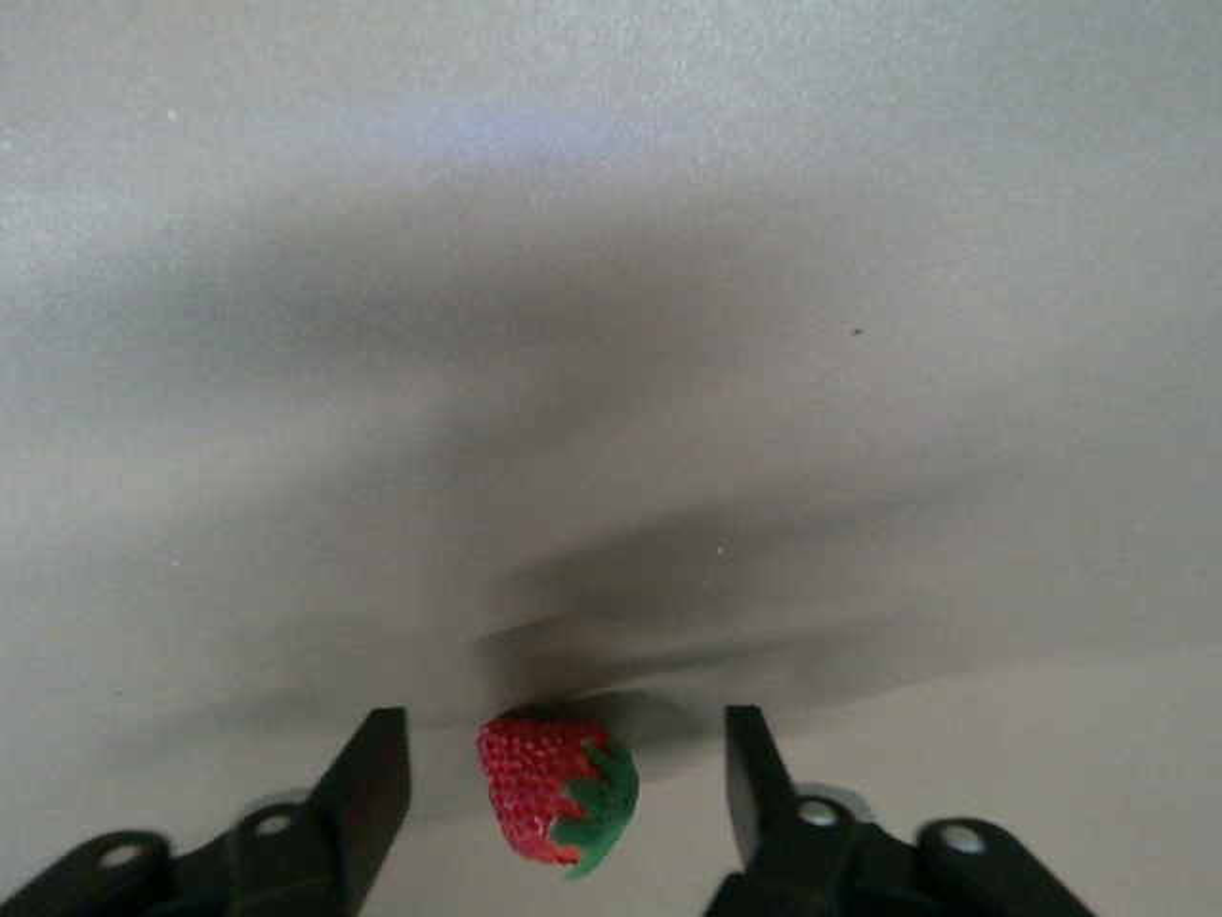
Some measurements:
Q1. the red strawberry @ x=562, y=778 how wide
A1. 3.2 cm

